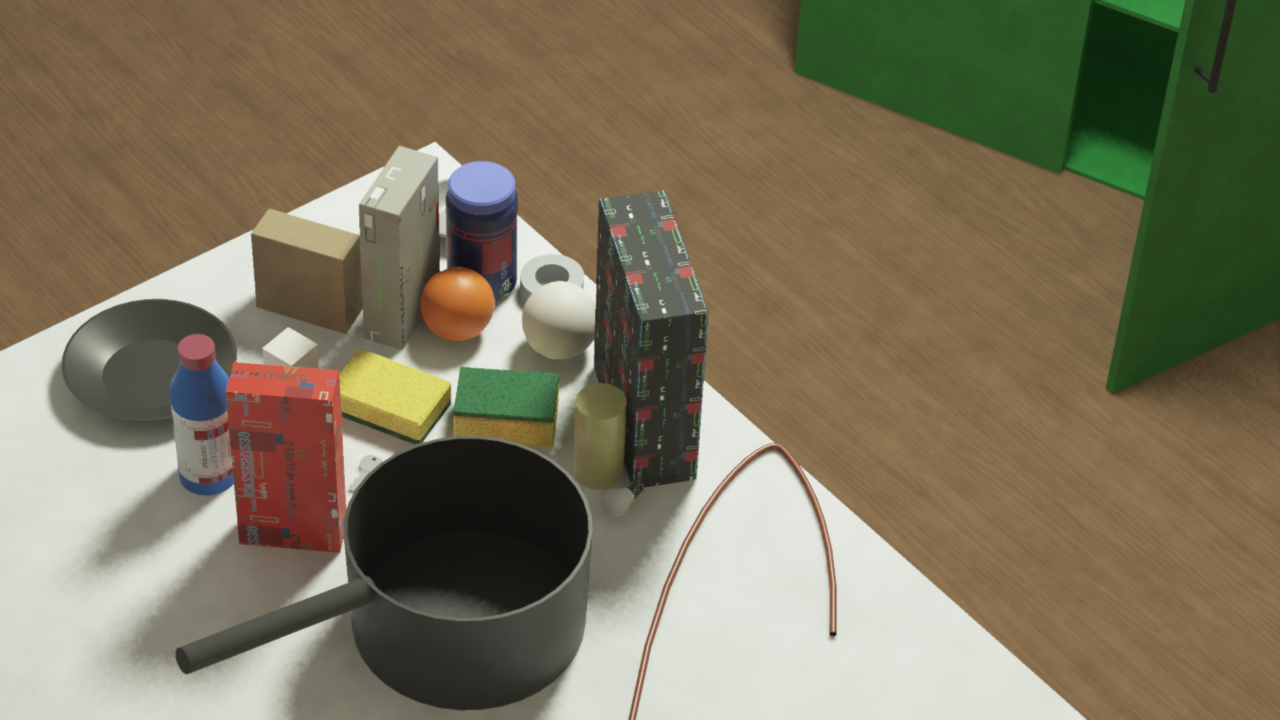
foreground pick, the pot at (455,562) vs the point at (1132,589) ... the pot at (455,562)
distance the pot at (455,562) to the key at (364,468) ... 0.14 metres
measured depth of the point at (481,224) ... 2.67 metres
